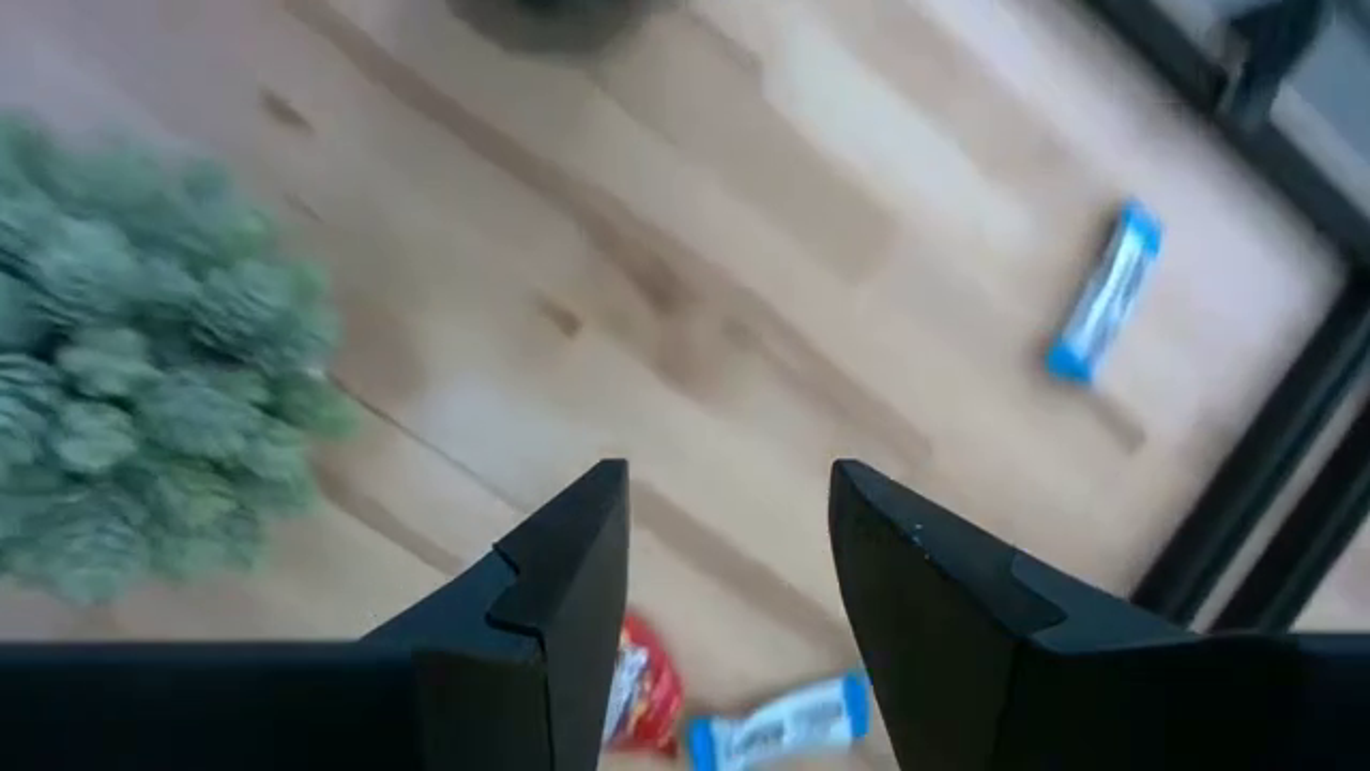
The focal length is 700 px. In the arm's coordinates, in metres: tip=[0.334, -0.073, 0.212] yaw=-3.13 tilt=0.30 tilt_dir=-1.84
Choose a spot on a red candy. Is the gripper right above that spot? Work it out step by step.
Red candy: pixel (645, 692)
Spot straight below the gripper: (665, 387)
Error right in the image ≈ -0.010 m
Error up in the image ≈ -0.136 m
Image right, in the arm's axes = (cos(yaw), sin(yaw)) = (cos(-3.13), sin(-3.13)) = (-1.000, -0.012)
Image up, in the arm's axes = (-sin(yaw), cos(yaw)) = (0.012, -1.000)
Move = error right · image right + error up · image up = -0.010 · (-1.000, -0.012) + (-0.136) · (0.012, -1.000) = (0.008, 0.136) m
Target = tip + move = (0.334, -0.073) + (0.008, 0.136) = (0.342, 0.063) m
Distance to move = √(0.008² + 0.136²) = 0.136 m
Lined up (within 0.02 m)? 0.136 ≥ 0.02, so no
